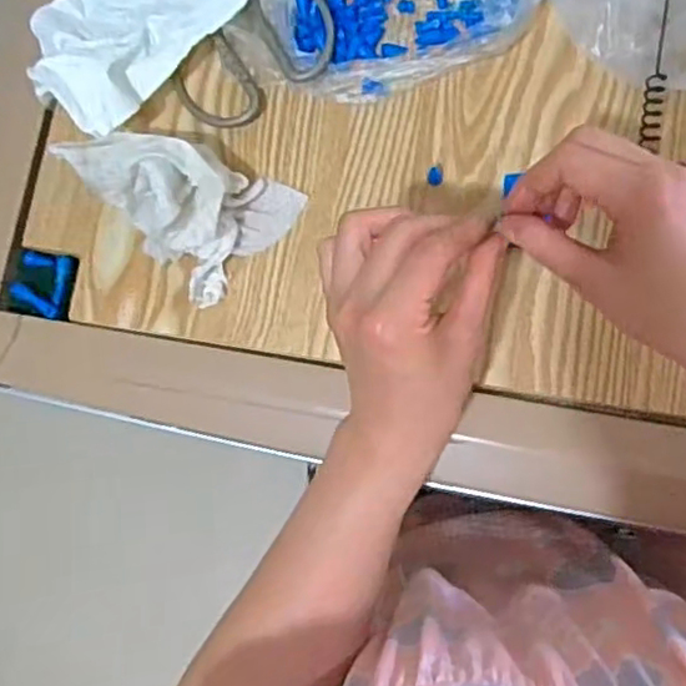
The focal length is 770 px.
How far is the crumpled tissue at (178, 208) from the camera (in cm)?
45.9
